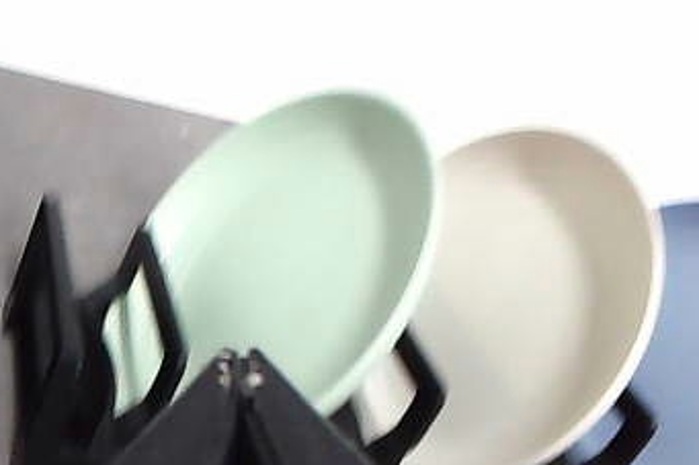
[INFO] fingertip approach offset of the green plate at 294,232 (mm): 317
[INFO] the green plate at 294,232 lateral side relative to the gripper: right
